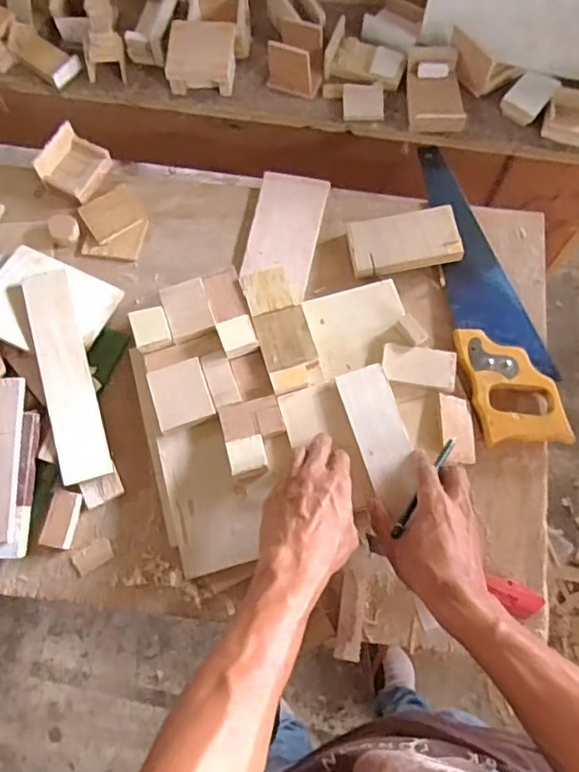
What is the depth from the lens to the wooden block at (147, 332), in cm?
65.7
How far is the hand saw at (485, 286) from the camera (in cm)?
71.5
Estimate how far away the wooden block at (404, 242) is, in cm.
72.5
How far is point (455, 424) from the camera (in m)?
0.64
